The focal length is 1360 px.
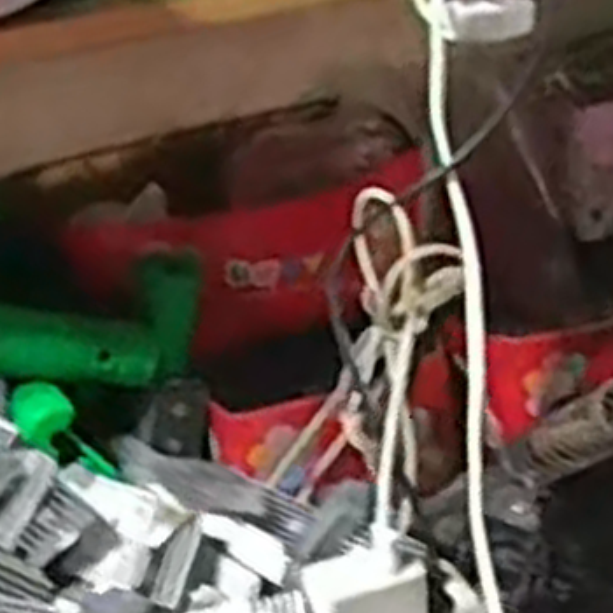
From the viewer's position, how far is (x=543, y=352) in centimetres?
73.2

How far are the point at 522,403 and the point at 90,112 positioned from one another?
34.8 centimetres

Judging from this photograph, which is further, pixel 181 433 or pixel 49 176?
pixel 49 176

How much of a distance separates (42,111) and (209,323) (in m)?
0.220

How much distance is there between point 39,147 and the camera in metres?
0.906

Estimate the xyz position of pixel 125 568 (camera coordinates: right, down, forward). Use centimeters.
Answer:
(-7.7, 11.1, 58.6)

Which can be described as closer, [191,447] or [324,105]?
[191,447]

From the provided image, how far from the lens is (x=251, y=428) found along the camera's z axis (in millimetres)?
712

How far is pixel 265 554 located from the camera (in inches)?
24.66

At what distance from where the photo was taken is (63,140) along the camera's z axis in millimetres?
904

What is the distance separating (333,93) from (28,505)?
0.408m

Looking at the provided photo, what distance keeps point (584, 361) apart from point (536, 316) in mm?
178

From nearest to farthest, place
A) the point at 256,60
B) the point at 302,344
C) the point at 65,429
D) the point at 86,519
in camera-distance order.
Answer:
the point at 86,519 < the point at 65,429 < the point at 302,344 < the point at 256,60

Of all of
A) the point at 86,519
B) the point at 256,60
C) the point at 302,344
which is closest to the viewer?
the point at 86,519

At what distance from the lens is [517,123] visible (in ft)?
2.580

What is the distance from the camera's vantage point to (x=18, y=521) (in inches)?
22.62

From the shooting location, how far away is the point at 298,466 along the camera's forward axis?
2.429 feet

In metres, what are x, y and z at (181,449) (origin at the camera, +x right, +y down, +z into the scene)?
(-0.065, 0.075, 0.724)

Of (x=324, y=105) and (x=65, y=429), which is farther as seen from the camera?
(x=324, y=105)

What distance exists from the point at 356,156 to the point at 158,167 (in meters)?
0.132

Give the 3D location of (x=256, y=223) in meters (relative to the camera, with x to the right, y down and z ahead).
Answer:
(-0.027, -0.046, 0.750)

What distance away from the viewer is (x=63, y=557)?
0.582 meters

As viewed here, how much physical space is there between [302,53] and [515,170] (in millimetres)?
161
